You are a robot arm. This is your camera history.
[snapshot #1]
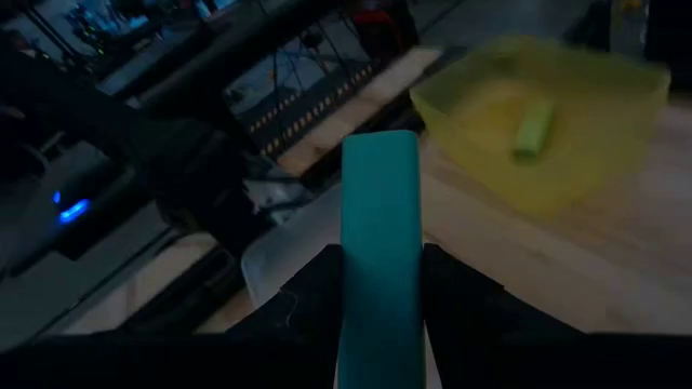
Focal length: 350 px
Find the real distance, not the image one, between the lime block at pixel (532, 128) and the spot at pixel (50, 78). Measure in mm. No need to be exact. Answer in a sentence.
It's about 445 millimeters.
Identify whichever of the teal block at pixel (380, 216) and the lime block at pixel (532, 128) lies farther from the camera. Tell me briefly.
The lime block, by depth.
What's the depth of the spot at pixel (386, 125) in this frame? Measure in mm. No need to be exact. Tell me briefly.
446 millimeters.
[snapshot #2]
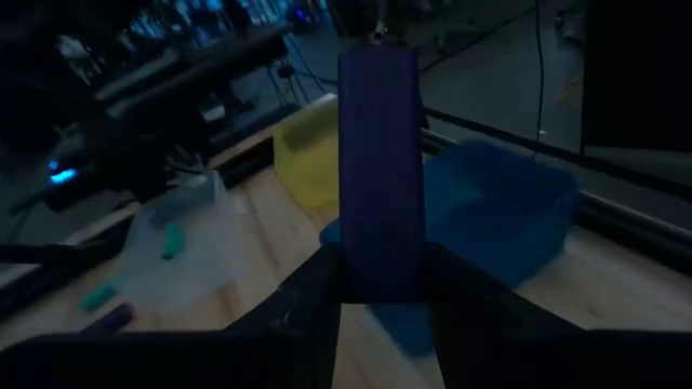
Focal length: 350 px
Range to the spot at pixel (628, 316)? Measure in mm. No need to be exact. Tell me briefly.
About 237 millimeters from the camera.
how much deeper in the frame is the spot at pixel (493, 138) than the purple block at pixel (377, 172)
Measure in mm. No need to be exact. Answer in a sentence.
The gap is 1811 millimeters.
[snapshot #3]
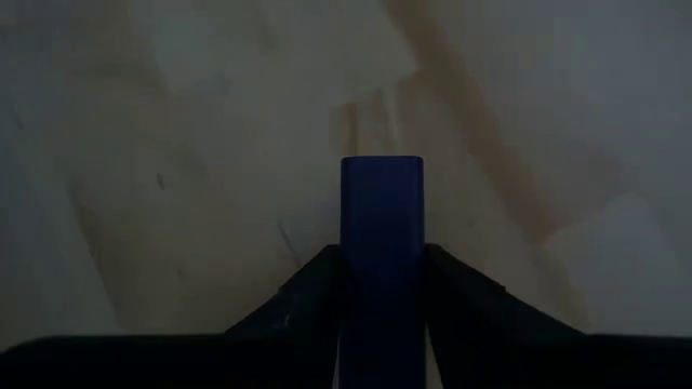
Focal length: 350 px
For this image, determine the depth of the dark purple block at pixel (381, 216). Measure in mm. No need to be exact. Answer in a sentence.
It's 96 millimeters away.
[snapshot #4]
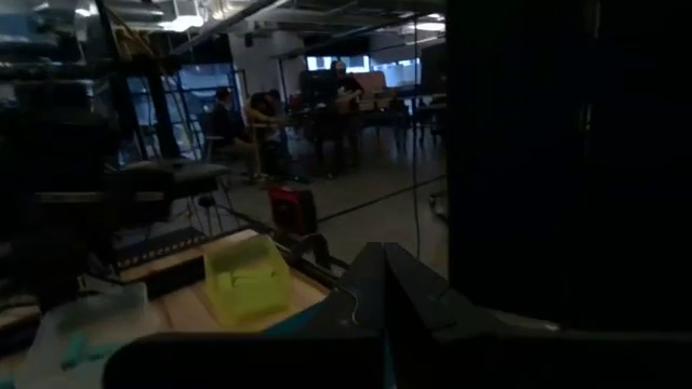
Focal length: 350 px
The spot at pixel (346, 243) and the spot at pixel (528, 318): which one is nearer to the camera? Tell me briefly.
The spot at pixel (528, 318), it seems.
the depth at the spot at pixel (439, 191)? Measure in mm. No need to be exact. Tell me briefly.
Maybe 3720 millimeters.
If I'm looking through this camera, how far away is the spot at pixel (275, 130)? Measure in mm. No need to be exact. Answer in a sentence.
That's 4740 millimeters.
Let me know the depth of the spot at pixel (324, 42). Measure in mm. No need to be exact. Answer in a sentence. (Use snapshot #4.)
I'd say 5312 millimeters.
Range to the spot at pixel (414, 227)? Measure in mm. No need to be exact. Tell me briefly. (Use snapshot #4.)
Roughly 2965 millimeters.
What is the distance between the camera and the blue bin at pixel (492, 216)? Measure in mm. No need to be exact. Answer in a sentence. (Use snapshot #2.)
It's roughly 346 millimeters from the lens.
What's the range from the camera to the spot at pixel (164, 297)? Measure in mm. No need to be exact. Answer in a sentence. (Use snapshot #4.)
The depth is 635 millimeters.
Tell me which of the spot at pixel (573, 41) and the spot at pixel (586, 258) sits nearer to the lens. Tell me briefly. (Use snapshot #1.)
Going with the spot at pixel (586, 258).
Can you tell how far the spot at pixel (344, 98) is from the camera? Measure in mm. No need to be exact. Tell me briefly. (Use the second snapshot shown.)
Roughly 102 millimeters.
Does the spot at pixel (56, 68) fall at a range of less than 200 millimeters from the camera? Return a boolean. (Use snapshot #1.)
false
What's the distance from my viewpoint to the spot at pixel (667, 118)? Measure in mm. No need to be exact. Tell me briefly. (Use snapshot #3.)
136 millimeters, roughly.
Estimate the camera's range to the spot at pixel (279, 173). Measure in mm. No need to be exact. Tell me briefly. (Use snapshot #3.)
Close to 129 millimeters.
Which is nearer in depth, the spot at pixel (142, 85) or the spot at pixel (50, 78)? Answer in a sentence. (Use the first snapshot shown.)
That's the spot at pixel (50, 78).
